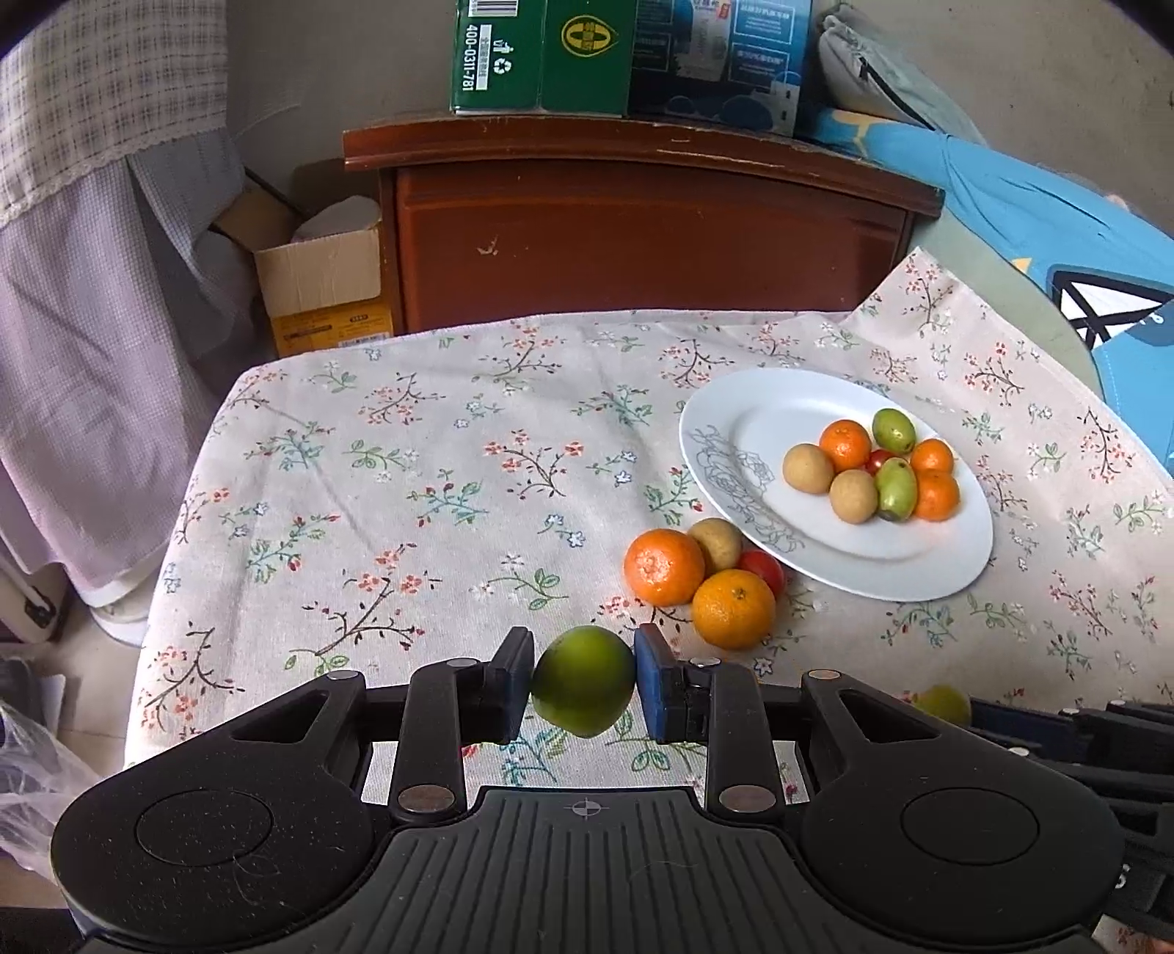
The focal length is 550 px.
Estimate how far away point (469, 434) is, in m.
0.317
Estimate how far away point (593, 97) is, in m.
0.283
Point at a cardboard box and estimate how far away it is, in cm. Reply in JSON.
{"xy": [523, 54], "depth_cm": 25.7}
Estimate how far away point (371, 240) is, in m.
0.439
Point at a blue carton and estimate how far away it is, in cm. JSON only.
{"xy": [719, 61], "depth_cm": 44.7}
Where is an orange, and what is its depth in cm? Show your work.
Location: (662, 561)
Opposite edges: (624, 567), (704, 567)
Apparent size = 704 - 624 = 80 px
True size ≈ 3.4 cm
Distance = focal length × true size / apparent size = 550 × 3.4 / 80 = 23.4 cm
